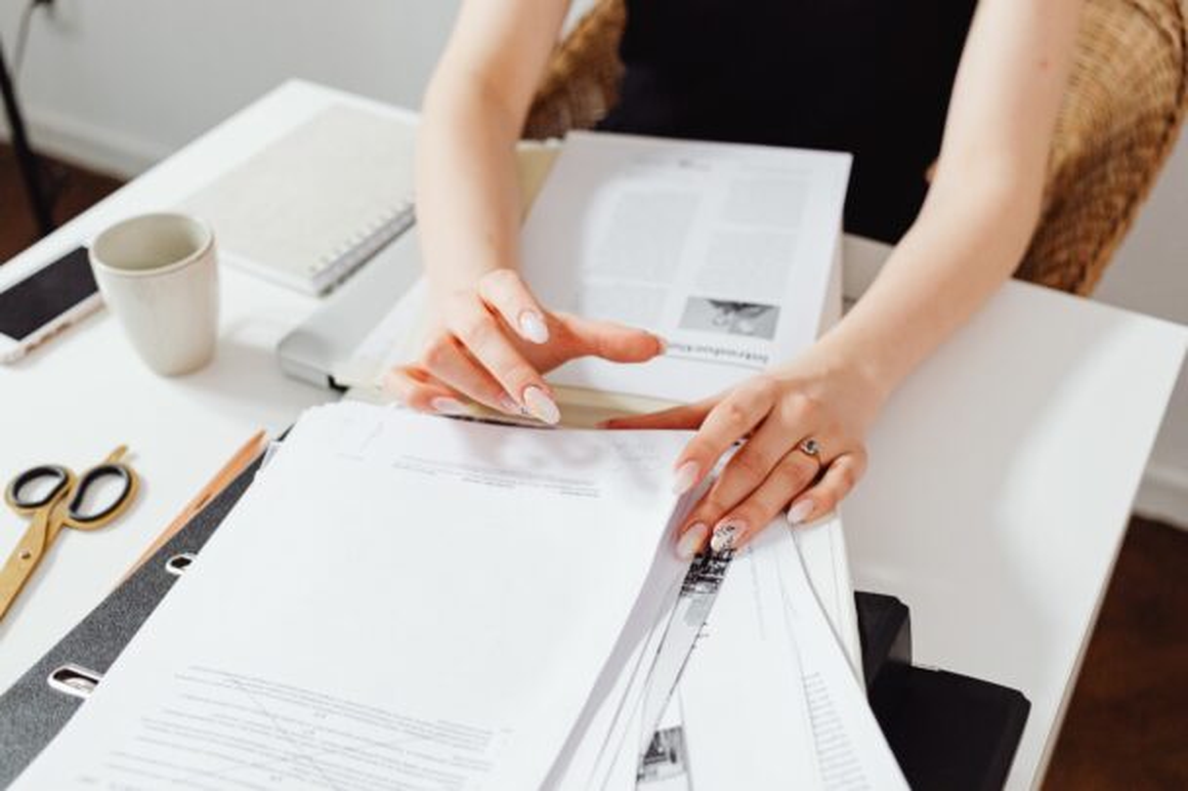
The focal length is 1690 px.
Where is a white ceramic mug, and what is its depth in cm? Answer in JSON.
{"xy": [163, 288], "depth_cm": 100.0}
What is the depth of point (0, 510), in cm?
96.1
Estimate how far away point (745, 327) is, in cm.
103.0
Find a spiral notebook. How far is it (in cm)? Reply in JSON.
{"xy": [315, 198], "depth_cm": 119.5}
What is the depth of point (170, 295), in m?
1.01
